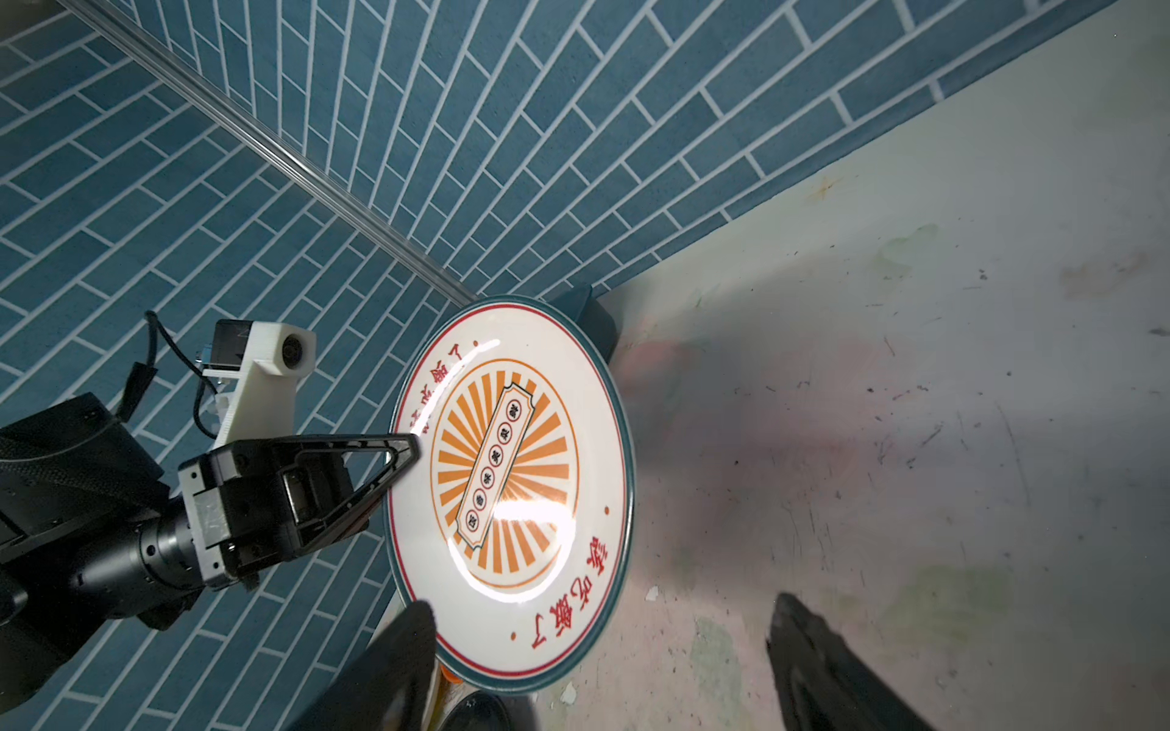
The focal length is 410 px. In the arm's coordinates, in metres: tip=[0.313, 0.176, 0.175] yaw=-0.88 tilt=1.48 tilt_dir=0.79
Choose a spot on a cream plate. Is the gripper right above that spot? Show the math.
Cream plate: at (509, 516)
Spot straight below the gripper: below the picture
Error right in the picture: about -0.088 m
Error up in the picture: about 0.092 m
Picture right, in the arm's axes = (cos(yaw), sin(yaw)) = (cos(-0.88), sin(-0.88)) = (0.637, -0.771)
Picture up, in the arm's axes = (-sin(yaw), cos(yaw)) = (0.771, 0.637)
Move = error right * picture right + error up * picture up = -0.088 * (0.637, -0.771) + 0.092 * (0.771, 0.637) = (0.015, 0.126) m
Goal = tip + move = (0.313, 0.176) + (0.015, 0.126) = (0.328, 0.302) m
Length of the move = sqrt(0.015^2 + 0.126^2) = 0.127 m
Lined up (within 0.02 m)? 0.127 >= 0.02, so no
